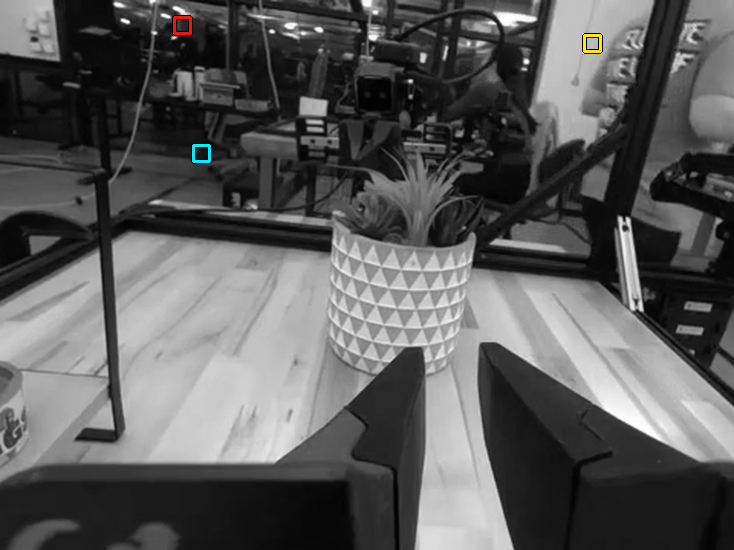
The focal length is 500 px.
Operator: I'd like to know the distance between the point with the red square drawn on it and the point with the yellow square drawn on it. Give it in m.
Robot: 3.09
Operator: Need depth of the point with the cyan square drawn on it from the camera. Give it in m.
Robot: 4.11
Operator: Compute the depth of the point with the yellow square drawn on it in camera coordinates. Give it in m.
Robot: 3.85
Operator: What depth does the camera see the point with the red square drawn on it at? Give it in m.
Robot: 3.48
